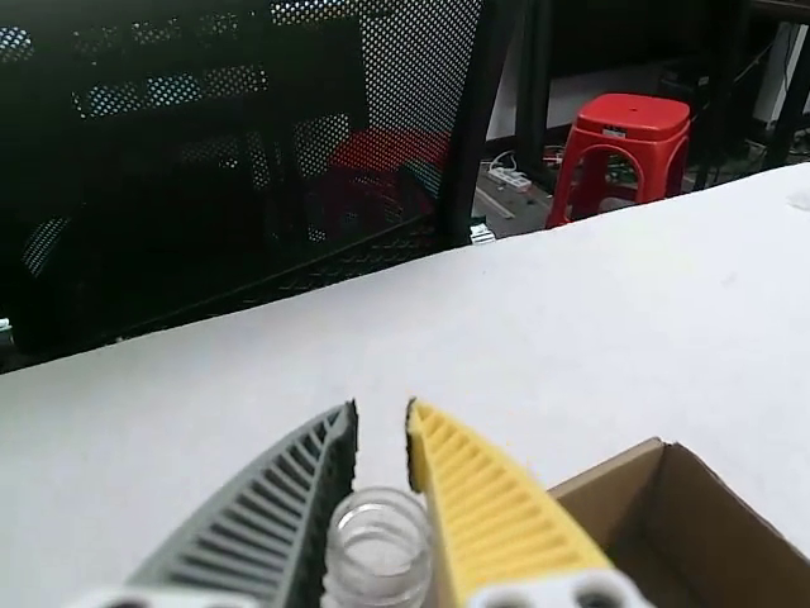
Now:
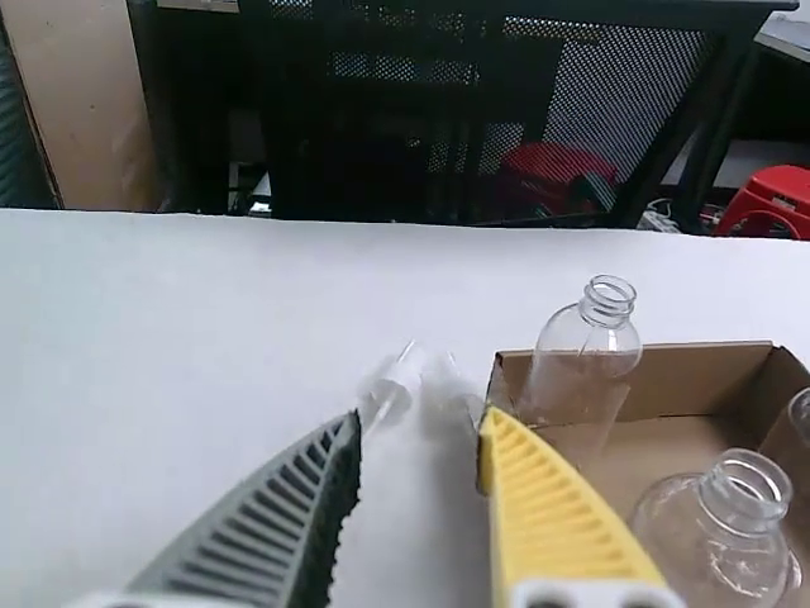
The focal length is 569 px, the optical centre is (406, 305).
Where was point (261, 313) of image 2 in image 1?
out of view
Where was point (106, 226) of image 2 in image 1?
out of view
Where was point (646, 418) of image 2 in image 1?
hidden
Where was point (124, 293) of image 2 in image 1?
out of view
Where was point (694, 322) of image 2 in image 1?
[559, 368]
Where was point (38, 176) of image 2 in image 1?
out of view
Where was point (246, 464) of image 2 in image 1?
out of view
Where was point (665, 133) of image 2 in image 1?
[470, 112]
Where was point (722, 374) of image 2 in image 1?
[615, 498]
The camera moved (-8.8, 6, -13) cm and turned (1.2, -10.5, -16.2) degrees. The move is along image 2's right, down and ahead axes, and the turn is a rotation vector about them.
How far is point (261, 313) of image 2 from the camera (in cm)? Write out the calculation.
In image 1: out of view, so can't triangulate
Depth: about 39.8 cm
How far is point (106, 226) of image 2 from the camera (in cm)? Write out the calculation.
In image 1: out of view, so can't triangulate
Depth: about 47.5 cm
